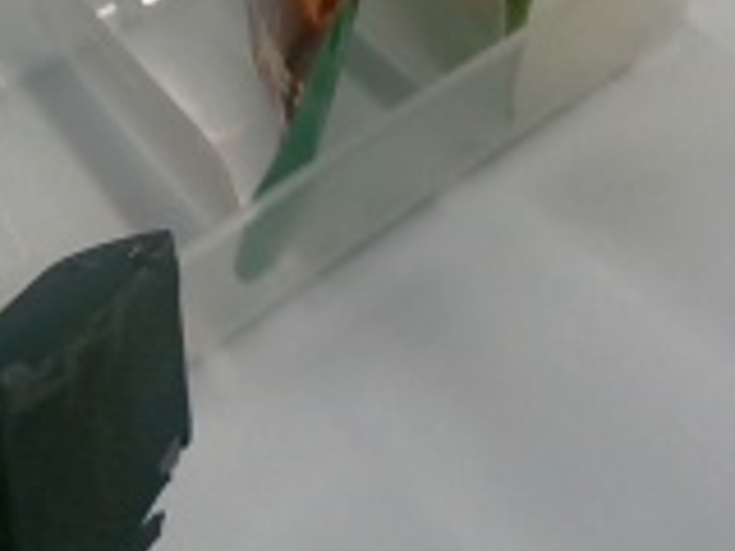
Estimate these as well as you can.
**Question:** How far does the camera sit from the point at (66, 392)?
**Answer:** 74 millimetres

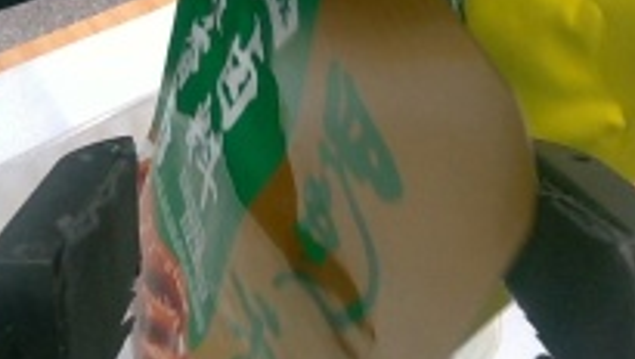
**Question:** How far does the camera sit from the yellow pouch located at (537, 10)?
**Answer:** 138 millimetres

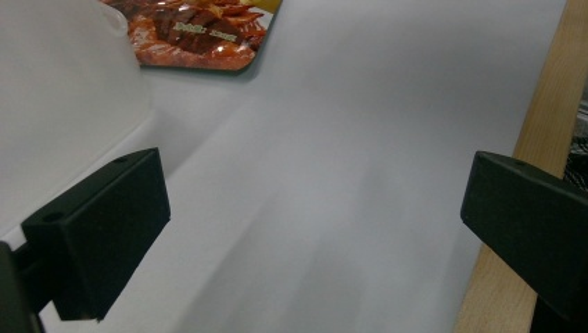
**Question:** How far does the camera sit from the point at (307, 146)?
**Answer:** 166 millimetres

